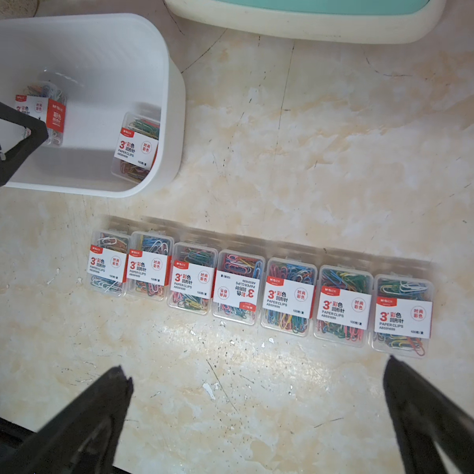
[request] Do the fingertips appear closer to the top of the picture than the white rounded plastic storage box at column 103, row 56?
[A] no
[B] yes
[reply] A
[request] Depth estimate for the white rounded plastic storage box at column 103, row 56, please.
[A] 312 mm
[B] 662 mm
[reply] A
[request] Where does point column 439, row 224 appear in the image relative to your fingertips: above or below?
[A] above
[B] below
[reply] A
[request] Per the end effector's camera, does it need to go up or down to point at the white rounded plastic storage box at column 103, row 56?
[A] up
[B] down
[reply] A
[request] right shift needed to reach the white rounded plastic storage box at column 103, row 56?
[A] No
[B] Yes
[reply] A
